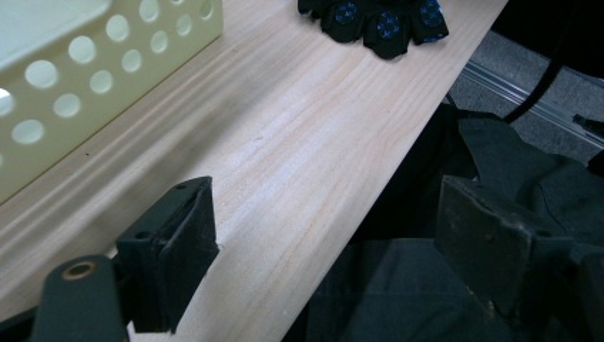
Compared with pixel <448, 133>, is pixel <42, 91> farther from the camera? Answer in JSON.
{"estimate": false}
Estimate how far from the lens pixel <127, 245> is. Report lengths in centimetres. Answer in JSON.
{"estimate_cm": 6.0}
Would you say pixel <183, 131> sits under 20 cm away from the camera? Answer in JSON.
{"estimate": true}
Please compare pixel <274, 234> and pixel <433, 317> and say which is nearer to the camera. Answer in JSON.
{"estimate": "pixel <274, 234>"}
If I drew a straight line from pixel <42, 91> to pixel <127, 245>, how long would it be? Report lengths in centimetres. Answer in JSON.
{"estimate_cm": 7.6}
